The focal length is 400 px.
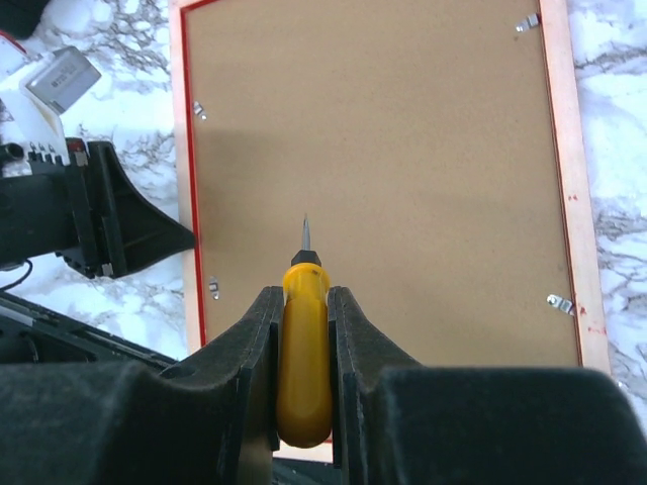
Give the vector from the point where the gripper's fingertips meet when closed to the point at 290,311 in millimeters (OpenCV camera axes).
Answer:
(-5, 1, -24)

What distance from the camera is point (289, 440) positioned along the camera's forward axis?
0.095m

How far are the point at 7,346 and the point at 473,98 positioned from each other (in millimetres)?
536

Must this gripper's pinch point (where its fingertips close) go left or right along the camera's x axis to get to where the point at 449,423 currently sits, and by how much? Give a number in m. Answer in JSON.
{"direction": "right", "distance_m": 0.016}

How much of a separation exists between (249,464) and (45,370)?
4.6cm

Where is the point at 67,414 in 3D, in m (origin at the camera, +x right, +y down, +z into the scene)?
(-0.021, 0.014, 0.031)

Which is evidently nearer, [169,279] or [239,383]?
[239,383]

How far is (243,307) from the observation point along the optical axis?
37.1 cm

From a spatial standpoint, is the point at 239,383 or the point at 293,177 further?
the point at 293,177

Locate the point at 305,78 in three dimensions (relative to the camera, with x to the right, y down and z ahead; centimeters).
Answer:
(-1.8, -14.6, 34.6)

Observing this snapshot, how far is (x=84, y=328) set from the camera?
0.447 metres

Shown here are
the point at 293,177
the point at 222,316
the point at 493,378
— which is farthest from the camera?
the point at 222,316

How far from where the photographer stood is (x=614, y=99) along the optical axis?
10.72 inches

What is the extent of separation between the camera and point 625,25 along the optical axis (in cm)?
27.1

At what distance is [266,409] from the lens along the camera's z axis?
76 mm

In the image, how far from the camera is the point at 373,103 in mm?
325

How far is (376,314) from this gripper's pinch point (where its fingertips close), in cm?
18.9

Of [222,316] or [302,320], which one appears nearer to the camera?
[302,320]

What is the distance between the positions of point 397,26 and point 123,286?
0.370 meters

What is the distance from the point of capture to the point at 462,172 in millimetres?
305

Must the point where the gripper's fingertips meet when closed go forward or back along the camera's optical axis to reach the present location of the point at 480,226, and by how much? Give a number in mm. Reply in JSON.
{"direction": "forward", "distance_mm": 151}

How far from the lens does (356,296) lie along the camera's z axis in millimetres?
333

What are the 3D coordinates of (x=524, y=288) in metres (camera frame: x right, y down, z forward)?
(0.145, 0.032, 0.290)

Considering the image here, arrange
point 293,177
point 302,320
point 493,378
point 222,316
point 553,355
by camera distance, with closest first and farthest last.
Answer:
point 493,378
point 302,320
point 553,355
point 293,177
point 222,316

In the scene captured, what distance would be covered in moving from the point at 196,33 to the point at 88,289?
0.301 meters

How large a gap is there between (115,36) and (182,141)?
16.1 centimetres

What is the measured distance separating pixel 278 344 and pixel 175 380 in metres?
0.038
